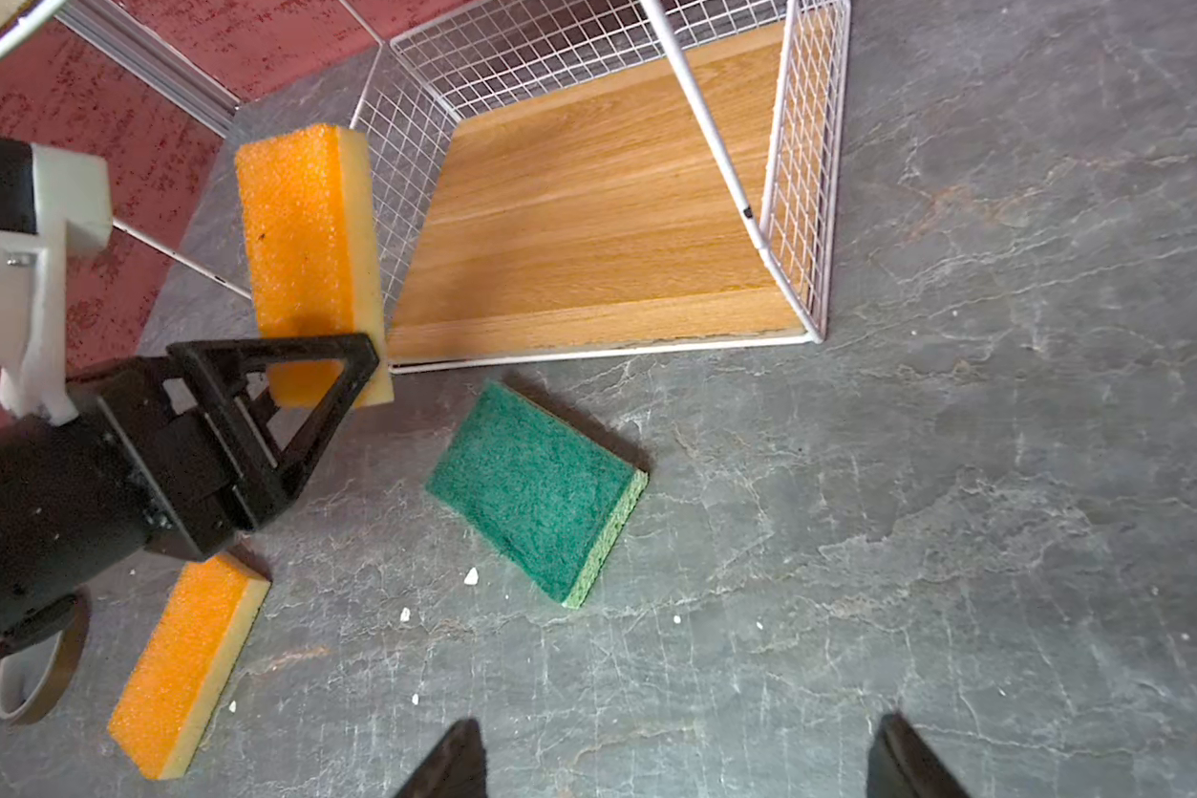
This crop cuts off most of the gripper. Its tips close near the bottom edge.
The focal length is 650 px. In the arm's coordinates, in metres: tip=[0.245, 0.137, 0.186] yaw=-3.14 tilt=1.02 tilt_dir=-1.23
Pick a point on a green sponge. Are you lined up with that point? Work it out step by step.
Green sponge: pixel (541, 489)
Spot straight below the gripper: (890, 747)
Gap right in the picture ≈ -0.148 m
Gap up in the picture ≈ 0.107 m
Picture right, in the arm's axes = (cos(yaw), sin(yaw)) = (cos(-3.14), sin(-3.14)) = (-1.000, -0.002)
Picture up, in the arm's axes = (-sin(yaw), cos(yaw)) = (0.002, -1.000)
Move = gap right × picture right + gap up × picture up = -0.148 × (-1.000, -0.002) + 0.107 × (0.002, -1.000) = (0.148, -0.107) m
New position = tip + move = (0.245, 0.137) + (0.148, -0.107) = (0.393, 0.030) m
Distance to move = √(0.148² + (-0.107)²) = 0.183 m
Lined up (within 0.02 m)? 0.183 ≥ 0.02, so no
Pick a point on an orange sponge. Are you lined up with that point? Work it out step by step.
Orange sponge: pixel (172, 692)
Spot straight below the gripper: (890, 747)
Gap right in the picture ≈ -0.423 m
Gap up in the picture ≈ 0.029 m
Picture right, in the arm's axes = (cos(yaw), sin(yaw)) = (cos(-3.14), sin(-3.14)) = (-1.000, -0.002)
Picture up, in the arm's axes = (-sin(yaw), cos(yaw)) = (0.002, -1.000)
Move = gap right × picture right + gap up × picture up = -0.423 × (-1.000, -0.002) + 0.029 × (0.002, -1.000) = (0.423, -0.028) m
New position = tip + move = (0.245, 0.137) + (0.423, -0.028) = (0.668, 0.109) m
Distance to move = √(0.423² + (-0.028)²) = 0.424 m
Lined up (within 0.02 m)? 0.424 ≥ 0.02, so no
